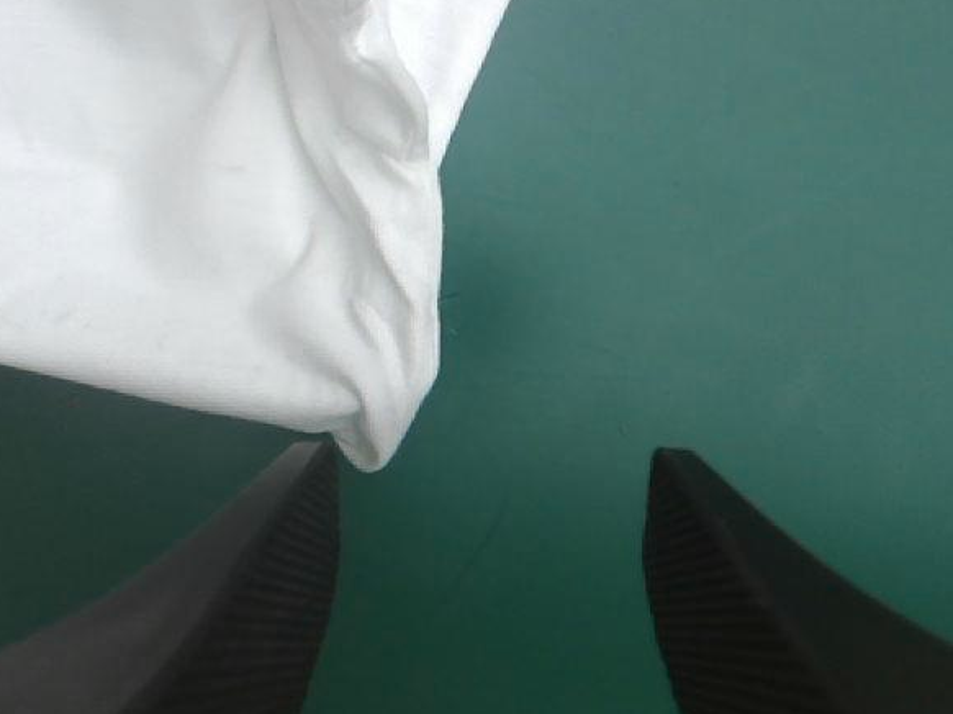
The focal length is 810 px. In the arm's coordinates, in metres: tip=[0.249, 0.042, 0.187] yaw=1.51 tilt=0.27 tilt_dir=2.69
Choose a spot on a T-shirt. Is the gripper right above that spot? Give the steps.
T-shirt: at (174, 182)
Where the gripper would land: (447, 363)
Error right in the picture ≈ -0.070 m
Error up in the picture ≈ 0.048 m
Picture right, in the arm's axes = (cos(yaw), sin(yaw)) = (cos(1.51), sin(1.51)) = (0.061, 0.998)
Picture up, in the arm's axes = (-sin(yaw), cos(yaw)) = (-0.998, 0.061)
Move = error right × picture right + error up × picture up = -0.070 × (0.061, 0.998) + 0.048 × (-0.998, 0.061) = (-0.052, -0.067) m
Goal = tip + move = (0.249, 0.042) + (-0.052, -0.067) = (0.197, -0.025) m
Distance to move = √((-0.052)² + (-0.067)²) = 0.085 m
Lined up (within 0.02 m)? 0.085 ≥ 0.02, so no
